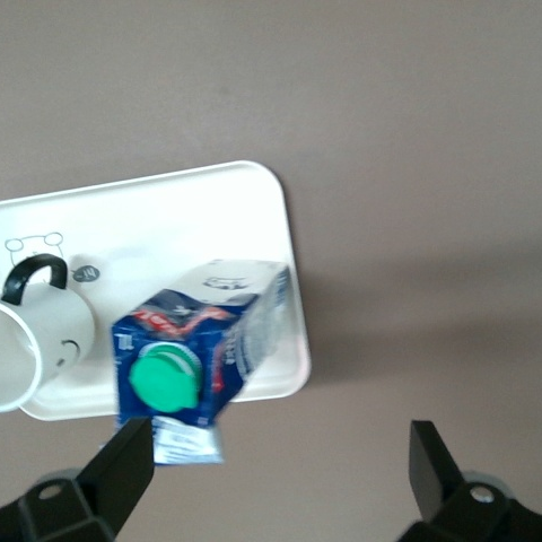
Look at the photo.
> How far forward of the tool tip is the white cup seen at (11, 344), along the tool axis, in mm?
That'd be 213 mm.
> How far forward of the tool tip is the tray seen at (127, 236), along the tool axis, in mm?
That'd be 246 mm.
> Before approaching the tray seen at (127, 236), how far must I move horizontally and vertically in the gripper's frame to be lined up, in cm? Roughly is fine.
Shift 16 cm left and 7 cm up.
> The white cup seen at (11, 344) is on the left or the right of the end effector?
Looks like left.
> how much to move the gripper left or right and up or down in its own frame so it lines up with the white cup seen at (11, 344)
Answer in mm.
Shift 251 mm left and 28 mm down.
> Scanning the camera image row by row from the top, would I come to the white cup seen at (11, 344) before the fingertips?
Yes.
